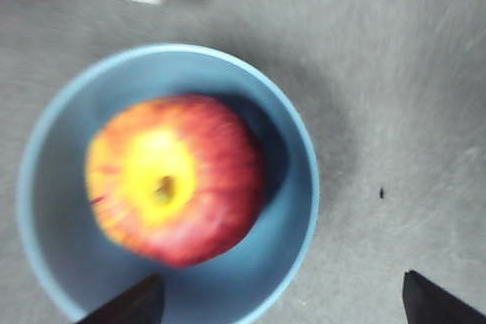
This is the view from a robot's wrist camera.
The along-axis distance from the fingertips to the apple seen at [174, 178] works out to 5.5 centimetres.
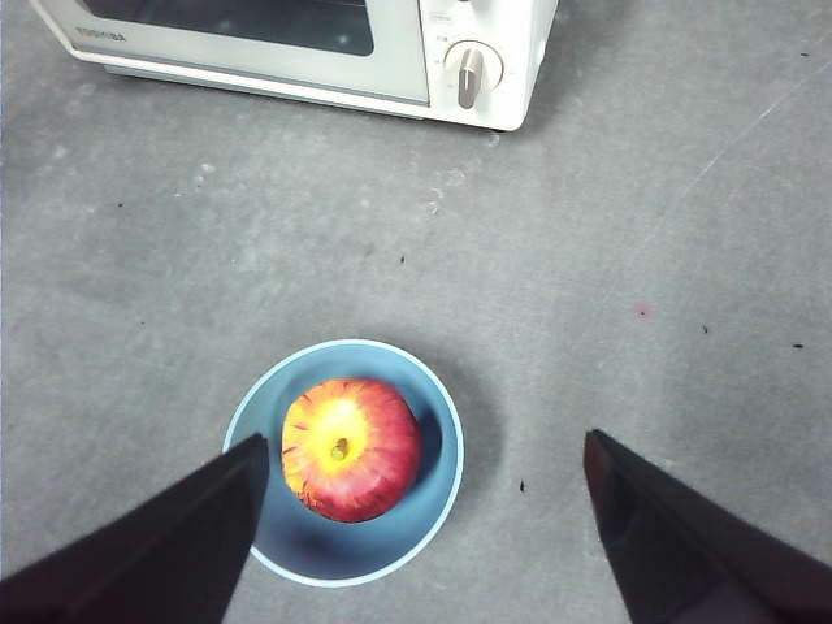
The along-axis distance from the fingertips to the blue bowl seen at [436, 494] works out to 14.4 centimetres.
